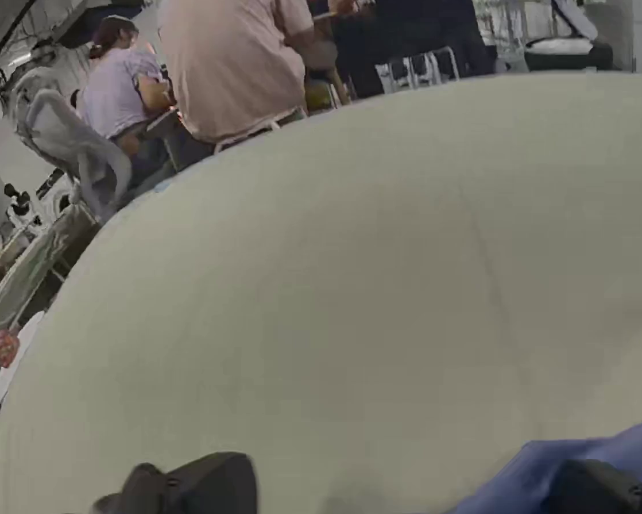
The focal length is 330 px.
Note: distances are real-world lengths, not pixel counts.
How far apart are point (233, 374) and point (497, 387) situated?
151 mm

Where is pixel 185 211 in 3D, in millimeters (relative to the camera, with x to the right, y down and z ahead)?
(-215, -76, 498)

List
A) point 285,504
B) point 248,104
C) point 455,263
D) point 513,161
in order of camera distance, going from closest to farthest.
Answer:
1. point 285,504
2. point 455,263
3. point 513,161
4. point 248,104

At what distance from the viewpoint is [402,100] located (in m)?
0.54

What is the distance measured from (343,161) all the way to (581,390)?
34.4 centimetres

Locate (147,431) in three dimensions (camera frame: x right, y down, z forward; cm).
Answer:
(-12.6, 11.0, 18.7)

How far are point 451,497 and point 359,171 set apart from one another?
0.31 m

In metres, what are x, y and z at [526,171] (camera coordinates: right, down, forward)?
(0.170, -0.081, 0.238)

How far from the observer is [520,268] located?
0.535 feet

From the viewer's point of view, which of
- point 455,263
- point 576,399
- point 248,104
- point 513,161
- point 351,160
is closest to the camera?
point 576,399

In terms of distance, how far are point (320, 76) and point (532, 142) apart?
4.653 ft

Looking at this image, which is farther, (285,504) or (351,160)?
(351,160)

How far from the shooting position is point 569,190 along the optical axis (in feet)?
0.65

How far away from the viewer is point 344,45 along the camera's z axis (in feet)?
4.76

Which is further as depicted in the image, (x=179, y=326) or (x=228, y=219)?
(x=228, y=219)

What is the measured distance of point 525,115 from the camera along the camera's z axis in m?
0.34

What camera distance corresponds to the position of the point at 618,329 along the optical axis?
0.355 feet

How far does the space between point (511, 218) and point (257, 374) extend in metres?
0.20

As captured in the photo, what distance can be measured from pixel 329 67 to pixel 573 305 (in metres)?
1.53

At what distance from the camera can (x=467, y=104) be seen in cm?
42.9

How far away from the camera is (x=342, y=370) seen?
0.16m

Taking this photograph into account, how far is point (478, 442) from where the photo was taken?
0.342ft

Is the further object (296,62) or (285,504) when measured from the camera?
(296,62)
